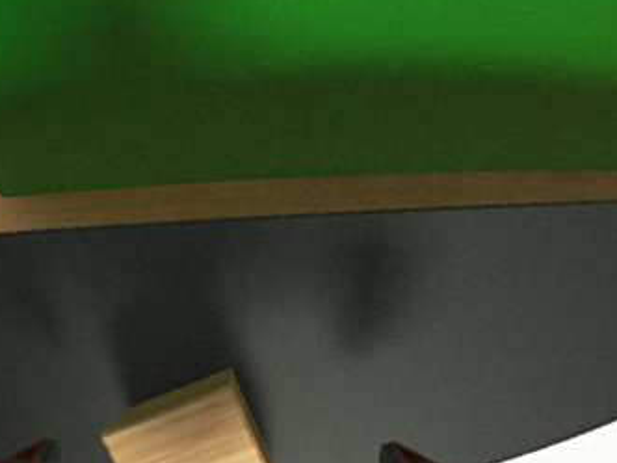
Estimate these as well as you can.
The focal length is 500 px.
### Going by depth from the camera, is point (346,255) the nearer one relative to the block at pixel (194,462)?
No

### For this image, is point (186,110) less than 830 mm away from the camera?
Yes

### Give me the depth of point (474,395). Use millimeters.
Point (474,395) sits about 204 mm away.

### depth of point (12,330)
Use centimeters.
Roughly 17.8 cm.

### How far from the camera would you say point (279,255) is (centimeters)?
Looks like 20.0 cm.

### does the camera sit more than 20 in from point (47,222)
Yes

